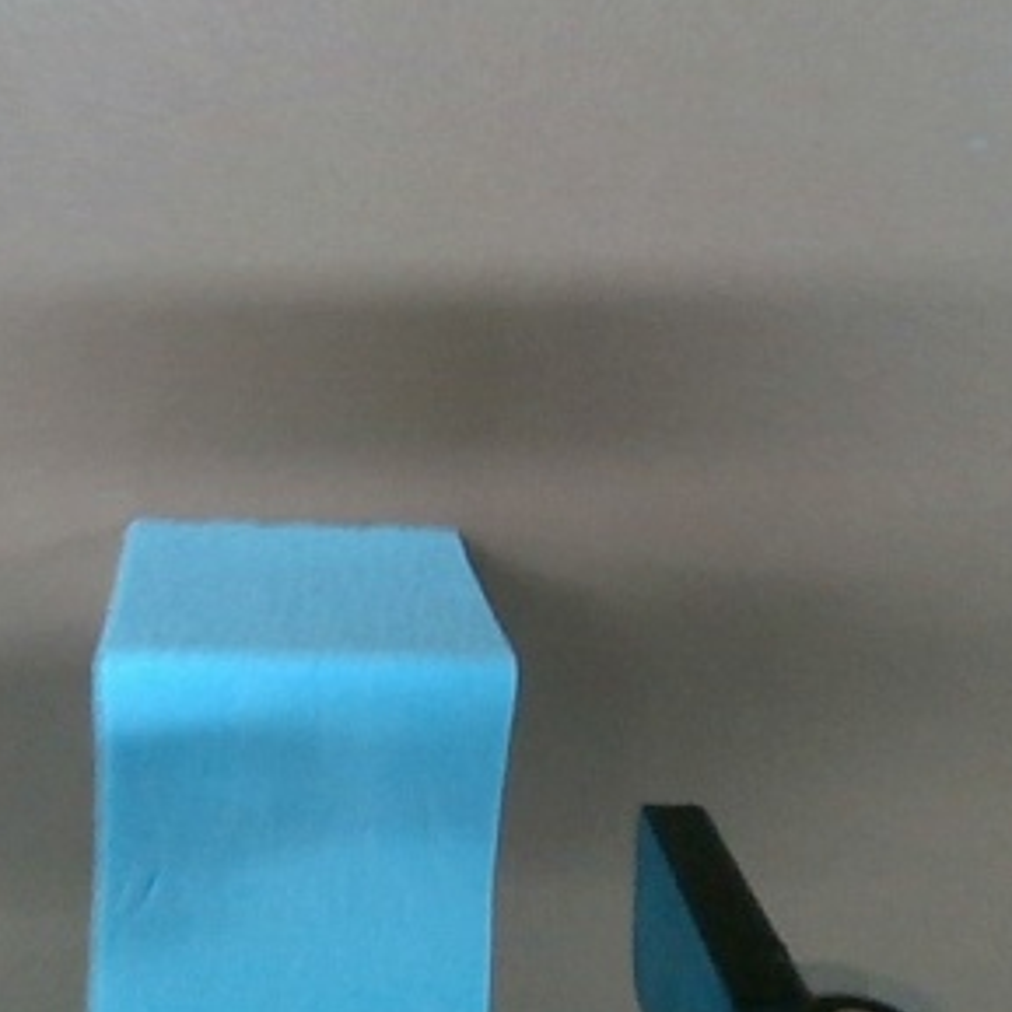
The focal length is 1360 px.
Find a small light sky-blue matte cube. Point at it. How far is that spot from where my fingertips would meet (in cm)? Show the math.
Where the fingertips would meet: pixel (240, 829), depth ~ 16.4 cm
Small light sky-blue matte cube: pixel (302, 684), depth ~ 18.6 cm
Forward = object depth - fingertip depth = 18.6 - 16.4 = 2.2 cm
Right of the fingertips ~ 0.7 cm
Down from the fingertips ~ -1.2 cm
Total distance = sqrt(forward**2 + right**2 + down**2) = sqrt(2.2**2 + 0.7**2 + (-1.2)**2) = 2.6 cm
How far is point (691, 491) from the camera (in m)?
0.244
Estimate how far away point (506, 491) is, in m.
0.242
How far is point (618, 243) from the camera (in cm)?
23.5
